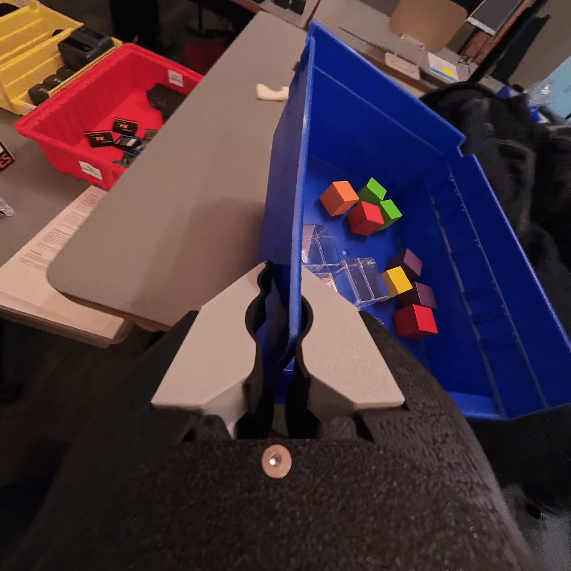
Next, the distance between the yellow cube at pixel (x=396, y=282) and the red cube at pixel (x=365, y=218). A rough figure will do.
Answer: Best guess: 75 millimetres.
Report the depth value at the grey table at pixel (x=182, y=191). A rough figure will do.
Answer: Looks like 313 millimetres.
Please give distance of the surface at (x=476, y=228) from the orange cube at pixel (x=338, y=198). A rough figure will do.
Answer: About 138 millimetres.
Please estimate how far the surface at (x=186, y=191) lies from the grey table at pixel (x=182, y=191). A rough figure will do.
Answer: 4 millimetres or so.
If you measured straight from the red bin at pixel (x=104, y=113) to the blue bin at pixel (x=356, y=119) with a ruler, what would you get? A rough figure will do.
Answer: 720 millimetres
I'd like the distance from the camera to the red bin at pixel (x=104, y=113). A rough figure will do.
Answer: The red bin at pixel (x=104, y=113) sits about 653 millimetres away.
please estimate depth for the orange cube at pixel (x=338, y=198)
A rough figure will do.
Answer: It's roughly 264 millimetres from the lens.
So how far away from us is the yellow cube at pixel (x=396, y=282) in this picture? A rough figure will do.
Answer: It's about 249 millimetres away.
